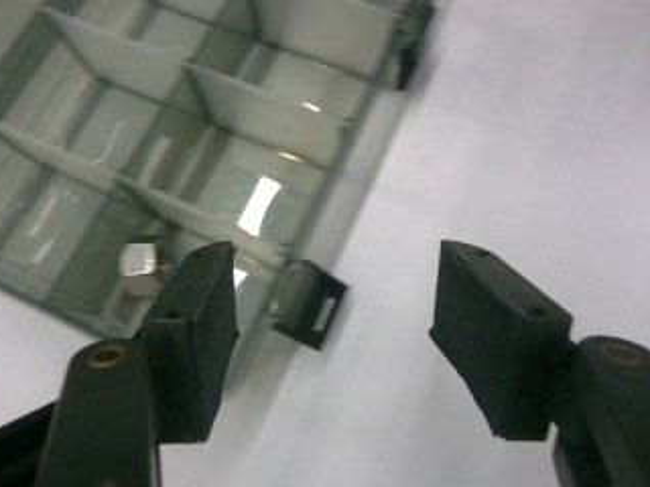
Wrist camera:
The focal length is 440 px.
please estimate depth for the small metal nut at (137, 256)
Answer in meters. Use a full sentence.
From where the picture was taken, the small metal nut at (137, 256) is about 0.158 meters away.
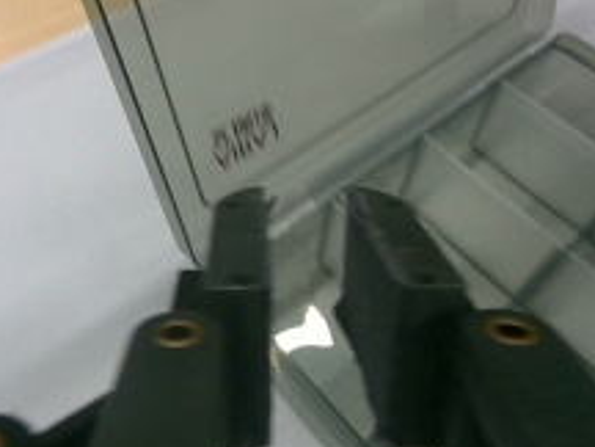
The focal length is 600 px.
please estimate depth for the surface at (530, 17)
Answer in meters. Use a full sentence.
From where the picture was taken, the surface at (530, 17) is about 0.268 meters away.
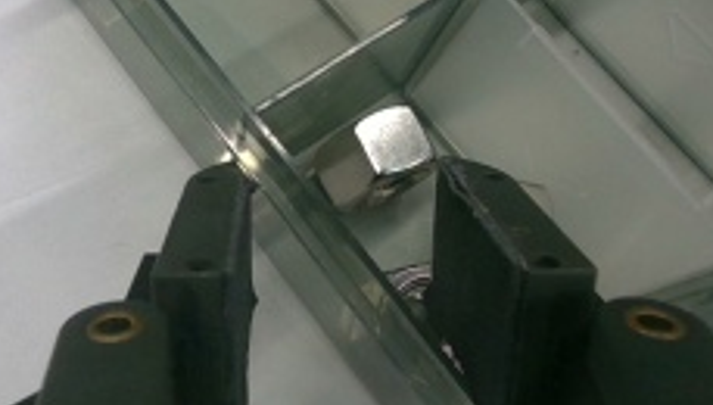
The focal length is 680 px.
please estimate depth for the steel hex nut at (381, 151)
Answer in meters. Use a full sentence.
From where the picture was taken, the steel hex nut at (381, 151) is about 0.109 meters away.
